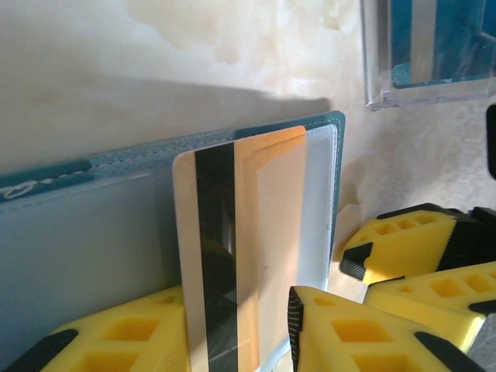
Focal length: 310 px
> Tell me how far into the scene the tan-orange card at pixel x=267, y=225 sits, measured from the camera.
10 cm.
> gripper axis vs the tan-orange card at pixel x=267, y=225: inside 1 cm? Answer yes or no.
No.
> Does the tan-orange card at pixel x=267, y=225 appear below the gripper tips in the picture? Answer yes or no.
No.
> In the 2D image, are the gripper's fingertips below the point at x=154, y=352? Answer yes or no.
No.
